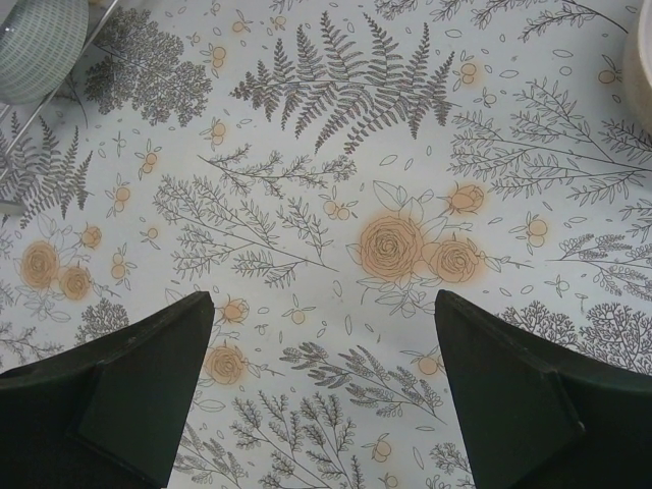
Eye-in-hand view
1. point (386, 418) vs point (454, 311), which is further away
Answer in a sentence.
My answer is point (386, 418).
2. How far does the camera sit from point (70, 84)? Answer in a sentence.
The camera is 33.5 cm from point (70, 84).
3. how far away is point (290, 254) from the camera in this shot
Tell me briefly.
Around 27.5 cm.
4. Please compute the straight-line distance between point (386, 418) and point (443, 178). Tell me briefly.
~15.6 cm
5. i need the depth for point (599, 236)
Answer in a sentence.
I'd say 22.9 cm.
